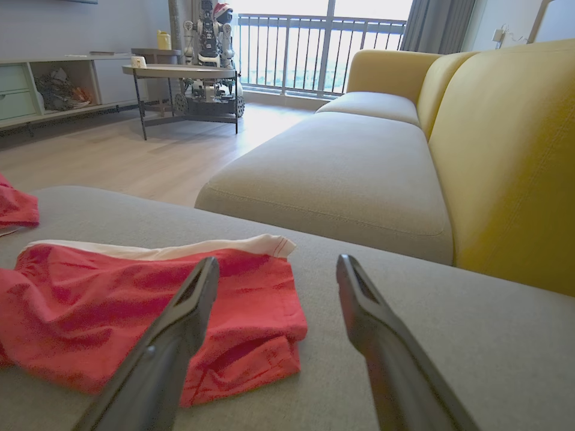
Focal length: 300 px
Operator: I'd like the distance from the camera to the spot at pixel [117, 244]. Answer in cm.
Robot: 36.5
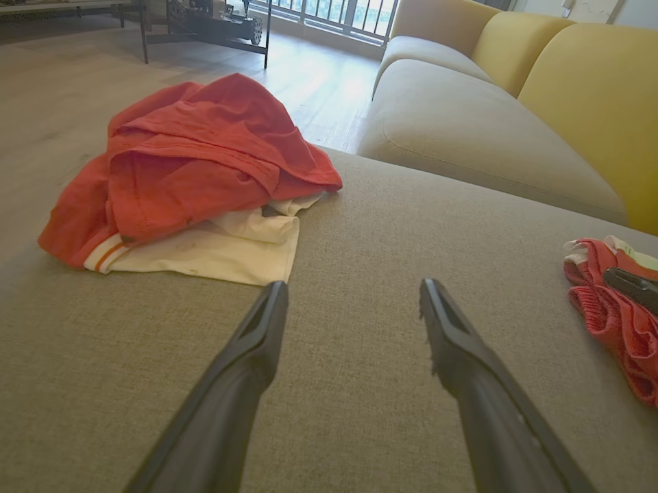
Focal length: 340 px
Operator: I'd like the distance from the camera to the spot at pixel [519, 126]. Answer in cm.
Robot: 85.5
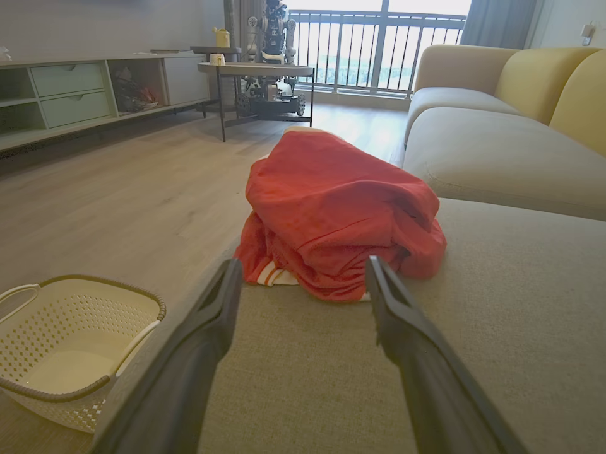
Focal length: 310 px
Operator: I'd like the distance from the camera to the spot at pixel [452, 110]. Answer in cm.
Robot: 138.2
